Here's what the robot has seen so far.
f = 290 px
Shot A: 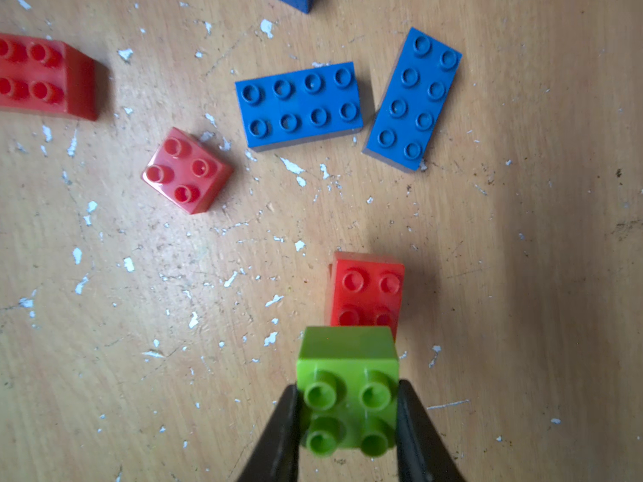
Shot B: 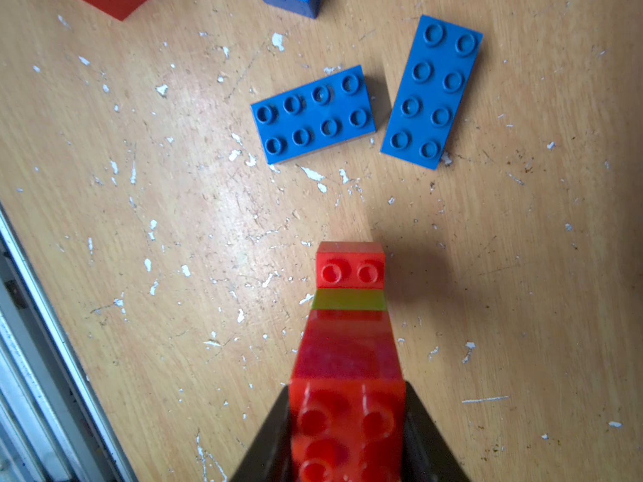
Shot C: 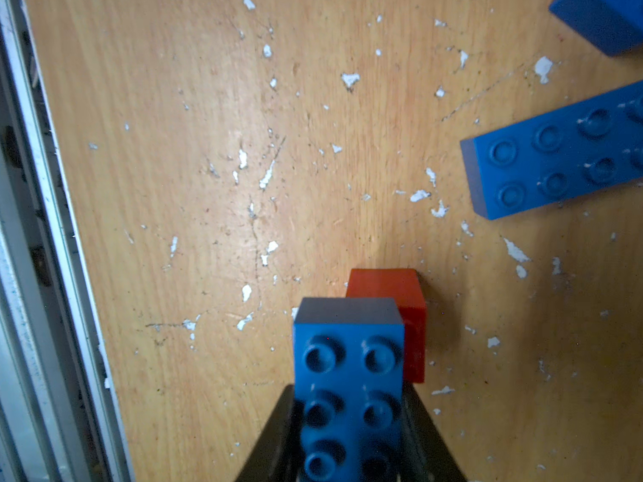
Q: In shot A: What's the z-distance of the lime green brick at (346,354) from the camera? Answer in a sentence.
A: The lime green brick at (346,354) has a depth from the camera of 0.084 meters.
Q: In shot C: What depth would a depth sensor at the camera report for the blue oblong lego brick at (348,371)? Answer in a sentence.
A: The camera's distance to the blue oblong lego brick at (348,371) comes out to 0.079 meters.
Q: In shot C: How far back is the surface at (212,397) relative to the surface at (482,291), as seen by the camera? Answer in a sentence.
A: The depth of the surface at (212,397) minus the depth of the surface at (482,291) comes out to 0.047 meters.
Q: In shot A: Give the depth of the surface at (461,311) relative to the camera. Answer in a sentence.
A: Relative to the camera, the surface at (461,311) sits at a depth of 0.190 meters.
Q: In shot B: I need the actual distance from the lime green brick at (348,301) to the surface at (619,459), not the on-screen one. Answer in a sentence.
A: A straight line from the lime green brick at (348,301) to the surface at (619,459) would be 0.242 meters long.
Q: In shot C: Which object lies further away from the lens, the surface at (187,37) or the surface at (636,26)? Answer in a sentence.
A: Of the surface at (187,37) and the surface at (636,26), the one sitting further away is the surface at (187,37).
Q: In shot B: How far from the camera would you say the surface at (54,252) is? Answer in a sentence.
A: Seen from the camera, the surface at (54,252) lies at a depth of 0.228 meters.
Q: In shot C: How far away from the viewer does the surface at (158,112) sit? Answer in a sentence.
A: The depth of the surface at (158,112) is 0.143 meters.
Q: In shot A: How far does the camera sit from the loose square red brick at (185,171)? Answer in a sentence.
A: Relative to the camera, the loose square red brick at (185,171) sits at a depth of 0.156 meters.
